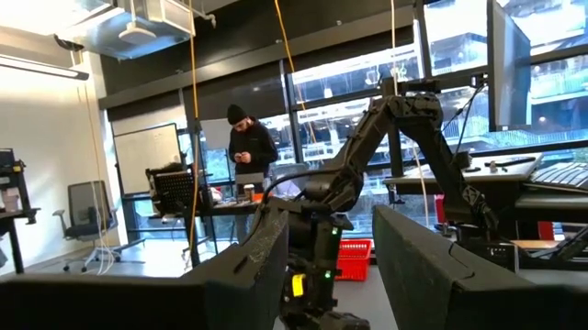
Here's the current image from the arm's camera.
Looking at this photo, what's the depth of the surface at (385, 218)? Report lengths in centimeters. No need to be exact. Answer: Its depth is about 9 cm.
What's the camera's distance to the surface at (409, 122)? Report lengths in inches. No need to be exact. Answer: Roughly 21 in.
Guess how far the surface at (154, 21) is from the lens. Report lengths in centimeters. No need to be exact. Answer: I'd say 274 cm.
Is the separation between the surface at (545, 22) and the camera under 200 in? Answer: Yes
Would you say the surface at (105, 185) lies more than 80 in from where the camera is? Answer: Yes
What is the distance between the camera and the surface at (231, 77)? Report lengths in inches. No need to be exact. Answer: About 145 in.
